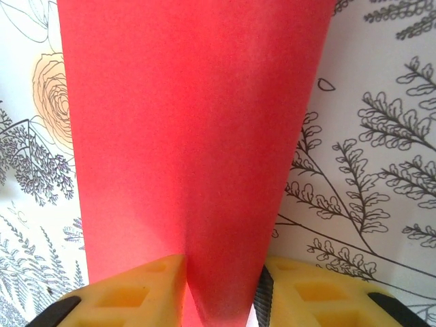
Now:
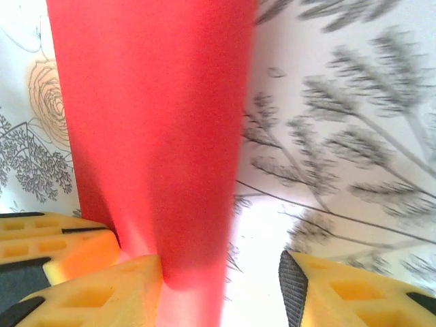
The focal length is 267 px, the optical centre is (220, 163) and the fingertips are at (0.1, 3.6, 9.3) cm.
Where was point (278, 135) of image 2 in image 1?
[320, 159]
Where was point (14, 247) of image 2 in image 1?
out of view
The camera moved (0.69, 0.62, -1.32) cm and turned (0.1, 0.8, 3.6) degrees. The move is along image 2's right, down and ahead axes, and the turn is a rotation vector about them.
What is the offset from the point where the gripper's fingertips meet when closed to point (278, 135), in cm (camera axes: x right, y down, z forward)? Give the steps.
In image 1: (320, 159)
Lens distortion: small
With the camera's turn undone = (320, 159) rotated by (-0.1, -0.8, -3.6) degrees = (315, 153)
Shift in x = 315 - 278 = 37 px
Pixels from centre = 315 - 220 = 95 px
Depth = (focal length × move right - pixels from centre × move ahead) / shift = (267 × 0.69 - 95 × (-1.32)) / 37 = (184.23 - (-125.4)) / 37 = 309.63 / 37 = 8.4 cm
Right of the camera = (x - centre x) × depth / focal length = (278 - 220) × 8.4 / 267 = 1.8 cm
Down from the camera = (y - centre y) × depth / focal length = (135 - 163) × 8.4 / 267 = -0.9 cm
Offset = (right, down, depth) - fingertips = (1.8, -0.9, 8.4) - (0.1, 3.6, 9.3) = (1.7, -4.5, -0.9) cm
Is that point where the fingertips would close? no
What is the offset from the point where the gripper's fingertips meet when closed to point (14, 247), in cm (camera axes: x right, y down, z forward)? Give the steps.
In image 1: out of view, so can't triangulate
Estimated depth ≈ 10.1 cm
Right of the camera = (x - centre x) × depth / focal length = (14 - 220) × 10.1 / 267 = -7.8 cm
Down from the camera = (y - centre y) × depth / focal length = (247 - 163) × 10.1 / 267 = 3.2 cm
Offset = (right, down, depth) - fingertips = (-7.8, 3.2, 10.1) - (0.1, 3.6, 9.3) = (-7.9, -0.4, 0.8) cm
Is that point where the fingertips would close? no
